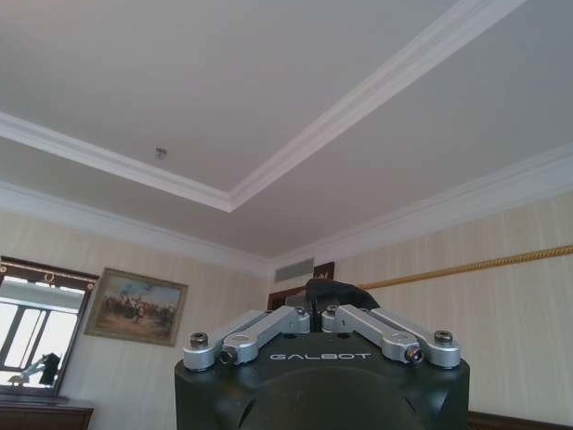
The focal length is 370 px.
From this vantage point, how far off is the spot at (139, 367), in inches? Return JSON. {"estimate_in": 129.5}
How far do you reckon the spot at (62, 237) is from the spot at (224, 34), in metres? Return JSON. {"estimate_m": 2.572}
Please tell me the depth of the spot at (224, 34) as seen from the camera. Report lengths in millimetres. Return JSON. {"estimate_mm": 1625}
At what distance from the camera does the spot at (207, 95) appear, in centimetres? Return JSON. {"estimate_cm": 199.3}
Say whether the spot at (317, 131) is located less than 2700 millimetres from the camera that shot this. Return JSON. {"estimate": true}
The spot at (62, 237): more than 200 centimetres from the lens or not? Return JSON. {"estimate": true}
